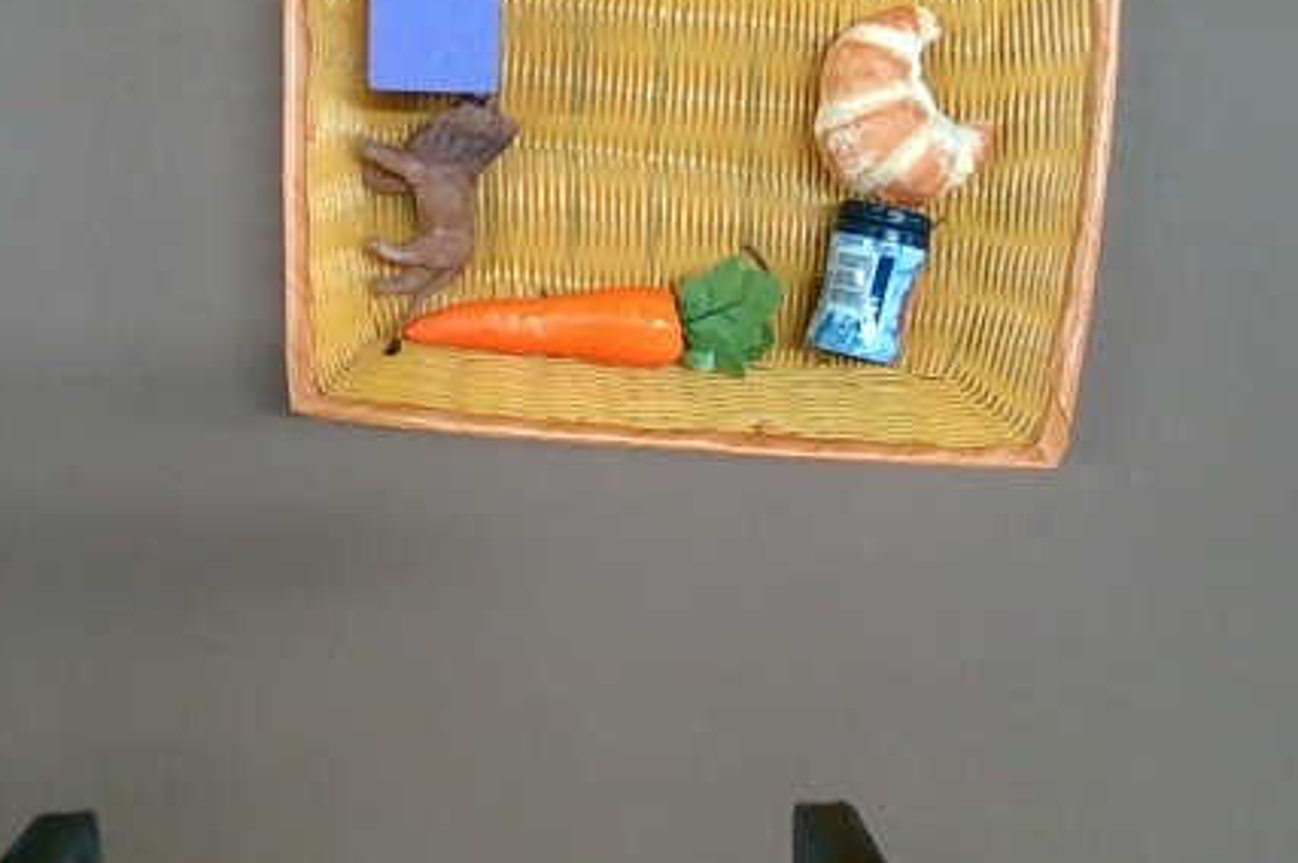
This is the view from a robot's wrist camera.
In order to be centred horizontally, the croissant located at [892, 147] would have to be shifted to the left.
With the camera unmoved, the horizontal direction the blue jar located at [876, 247] must move in to be centred is left.
